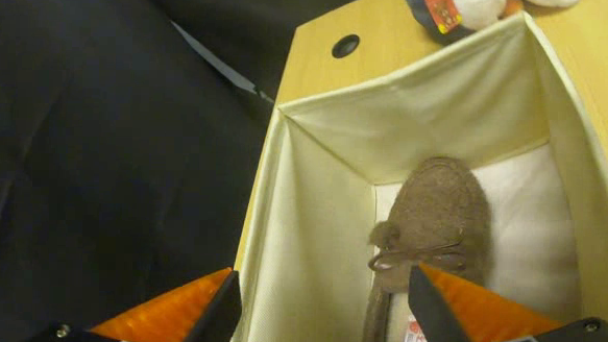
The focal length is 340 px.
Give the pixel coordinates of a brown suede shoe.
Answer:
(431,221)

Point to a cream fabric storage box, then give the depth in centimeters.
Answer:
(316, 201), 27.6 centimeters

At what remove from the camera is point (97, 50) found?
1.910 ft

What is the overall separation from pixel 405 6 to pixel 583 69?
1.050ft

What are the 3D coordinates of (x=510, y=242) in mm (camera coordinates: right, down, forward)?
(176, 75, 252)

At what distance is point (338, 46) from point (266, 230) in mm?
443

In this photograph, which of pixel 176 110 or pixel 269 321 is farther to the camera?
pixel 176 110

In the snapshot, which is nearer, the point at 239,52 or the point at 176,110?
the point at 176,110

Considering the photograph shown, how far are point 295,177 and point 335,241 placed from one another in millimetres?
76

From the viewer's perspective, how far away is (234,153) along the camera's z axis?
85.6 centimetres

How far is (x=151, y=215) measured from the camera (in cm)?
68.6

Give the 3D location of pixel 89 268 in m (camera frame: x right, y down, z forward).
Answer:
(-0.428, 0.232, 0.560)

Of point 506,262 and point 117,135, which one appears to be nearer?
point 506,262

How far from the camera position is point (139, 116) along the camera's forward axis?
0.669 m

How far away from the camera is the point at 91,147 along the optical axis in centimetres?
58.9

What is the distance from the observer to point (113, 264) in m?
0.607

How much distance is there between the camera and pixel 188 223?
0.753 meters

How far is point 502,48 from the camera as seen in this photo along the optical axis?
0.548 feet

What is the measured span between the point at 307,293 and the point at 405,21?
1.498 feet
